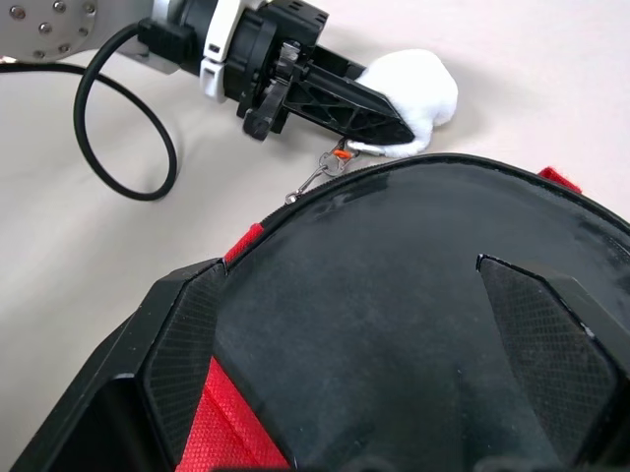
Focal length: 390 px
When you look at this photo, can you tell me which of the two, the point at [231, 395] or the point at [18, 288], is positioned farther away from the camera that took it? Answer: the point at [18, 288]
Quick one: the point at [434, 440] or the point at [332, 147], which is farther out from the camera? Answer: the point at [332, 147]
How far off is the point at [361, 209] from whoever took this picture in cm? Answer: 18.1cm
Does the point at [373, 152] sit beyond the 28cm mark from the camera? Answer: no
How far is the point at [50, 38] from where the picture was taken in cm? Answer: 17.6cm
